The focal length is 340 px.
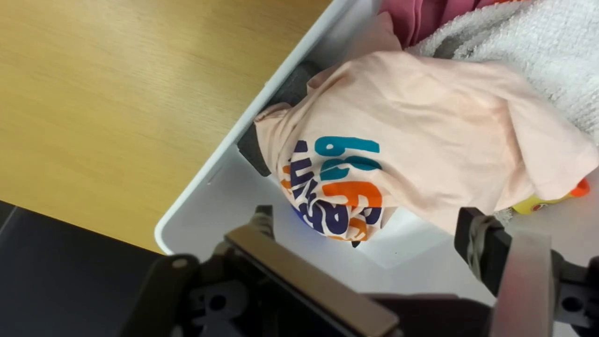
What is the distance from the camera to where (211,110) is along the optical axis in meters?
0.391

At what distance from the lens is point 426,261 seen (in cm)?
42.1

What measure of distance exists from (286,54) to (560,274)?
11.53 inches

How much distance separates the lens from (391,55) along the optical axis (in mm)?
240

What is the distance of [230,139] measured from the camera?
21.4 cm

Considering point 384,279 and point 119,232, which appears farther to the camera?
point 119,232

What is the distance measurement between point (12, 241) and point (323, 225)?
21.92 inches

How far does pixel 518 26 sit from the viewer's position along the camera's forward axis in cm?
21.9

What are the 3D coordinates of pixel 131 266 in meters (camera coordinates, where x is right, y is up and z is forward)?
(-0.281, -0.157, 0.568)

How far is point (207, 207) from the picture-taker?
1.110ft

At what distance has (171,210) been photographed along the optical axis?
0.259 m

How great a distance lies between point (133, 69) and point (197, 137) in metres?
0.102

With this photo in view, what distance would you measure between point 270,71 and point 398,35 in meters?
0.135

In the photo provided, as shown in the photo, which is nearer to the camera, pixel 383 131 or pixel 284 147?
pixel 383 131

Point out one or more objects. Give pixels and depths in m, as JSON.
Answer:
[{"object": "pale pink cloth", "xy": [440, 122], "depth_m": 0.239}, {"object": "darker pink cloth", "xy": [421, 16], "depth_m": 0.254}, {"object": "white towel", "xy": [538, 42], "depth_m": 0.220}]

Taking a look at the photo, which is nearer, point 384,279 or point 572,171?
point 572,171

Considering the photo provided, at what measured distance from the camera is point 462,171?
0.830 feet

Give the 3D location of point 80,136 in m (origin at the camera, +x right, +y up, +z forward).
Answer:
(-0.289, 0.045, 0.451)
